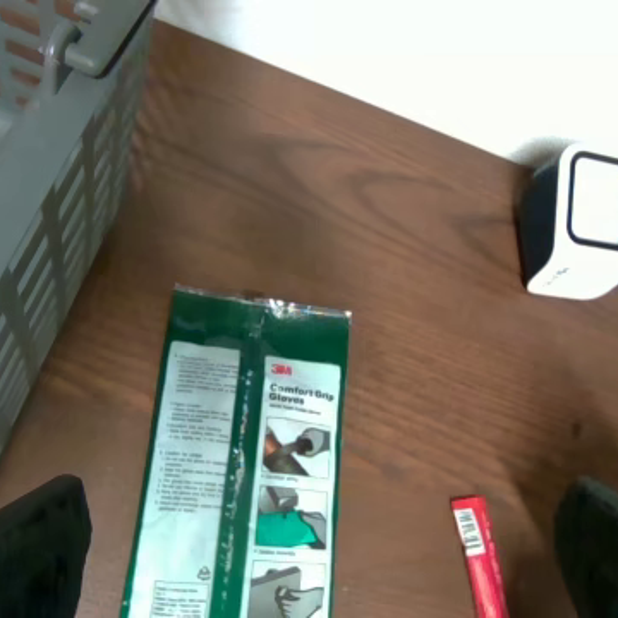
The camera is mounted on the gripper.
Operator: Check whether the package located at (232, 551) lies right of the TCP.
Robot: No.
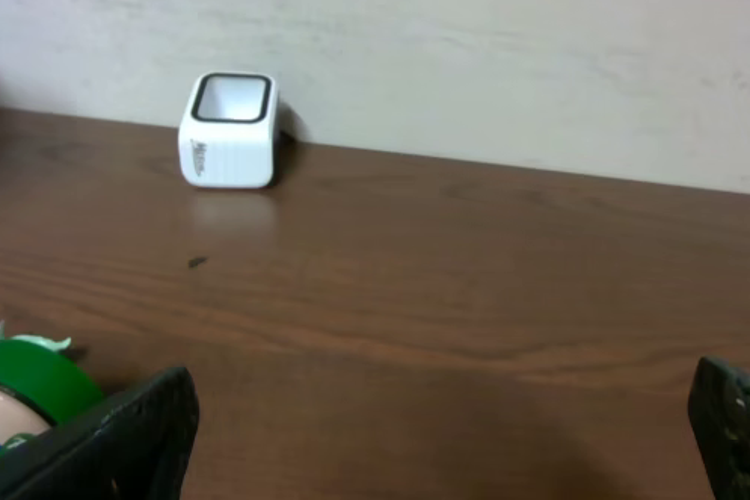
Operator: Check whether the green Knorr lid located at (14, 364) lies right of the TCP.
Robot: No.
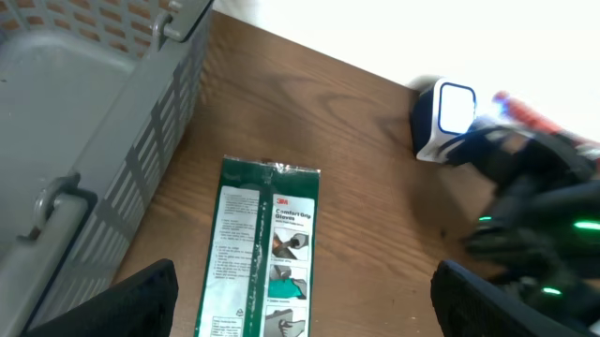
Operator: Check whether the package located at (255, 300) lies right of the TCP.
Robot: No.
